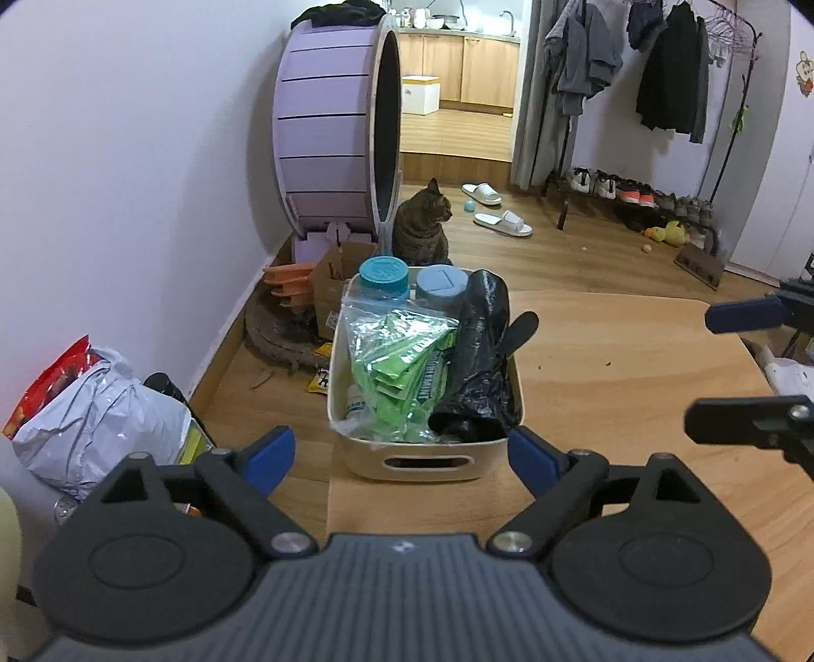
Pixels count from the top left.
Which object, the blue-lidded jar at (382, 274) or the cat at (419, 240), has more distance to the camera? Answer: cat
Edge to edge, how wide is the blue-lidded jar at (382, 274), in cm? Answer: 4.4
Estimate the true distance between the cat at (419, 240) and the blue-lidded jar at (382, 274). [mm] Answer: 858
